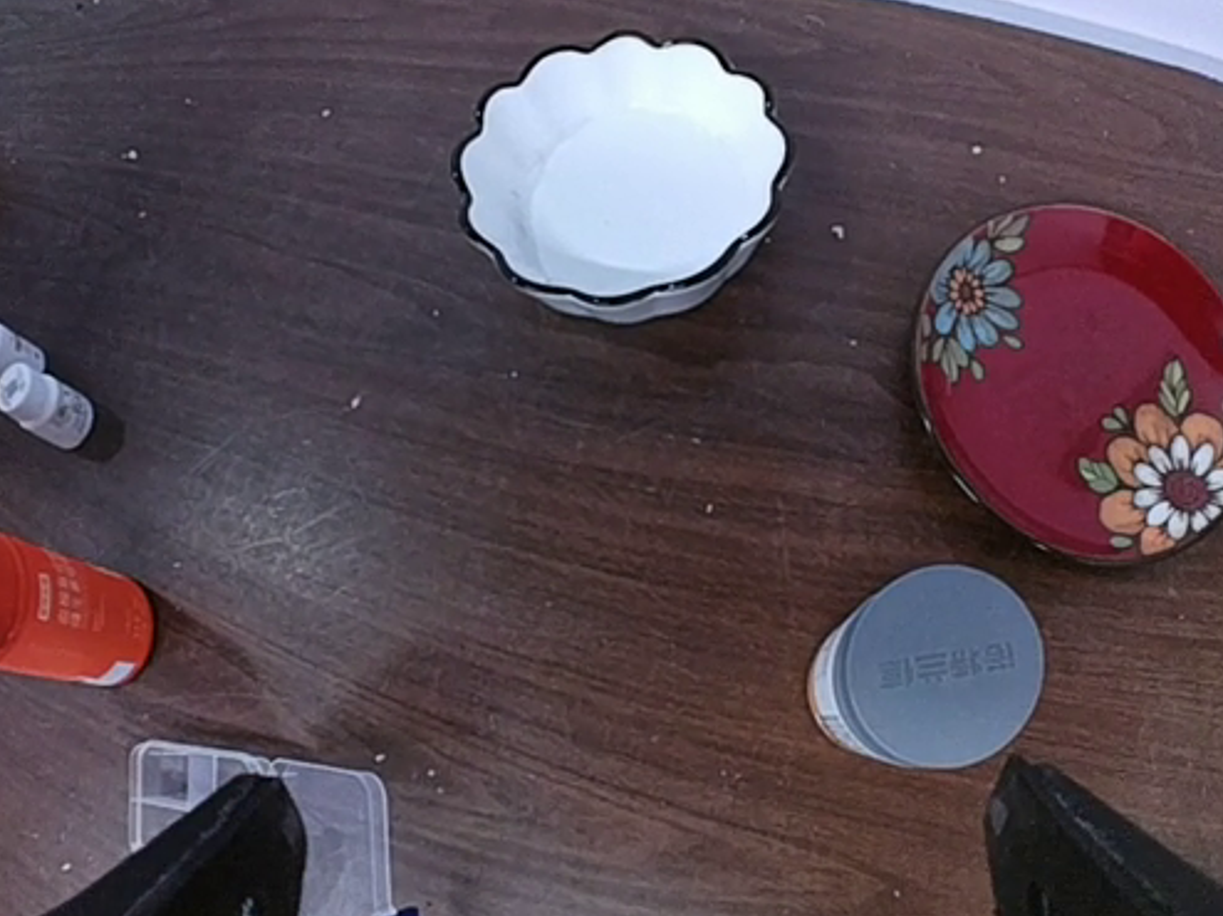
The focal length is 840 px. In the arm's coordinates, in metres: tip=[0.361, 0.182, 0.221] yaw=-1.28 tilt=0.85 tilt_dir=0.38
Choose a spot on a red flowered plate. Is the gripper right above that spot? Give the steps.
Red flowered plate: pixel (1083, 362)
Going straight down, the gripper lands at: (706, 776)
Error right in the image: about 0.166 m
Error up in the image: about 0.150 m
Image right, in the arm's axes = (cos(yaw), sin(yaw)) = (cos(-1.28), sin(-1.28)) = (0.287, -0.958)
Image up, in the arm's axes = (-sin(yaw), cos(yaw)) = (0.958, 0.287)
Move = error right * image right + error up * image up = 0.166 * (0.287, -0.958) + 0.150 * (0.958, 0.287) = (0.191, -0.116) m
Target = tip + move = (0.361, 0.182) + (0.191, -0.116) = (0.552, 0.066) m
Length of the move = sqrt(0.191^2 + (-0.116)^2) = 0.223 m
Lined up (within 0.02 m)? 0.223 >= 0.02, so no
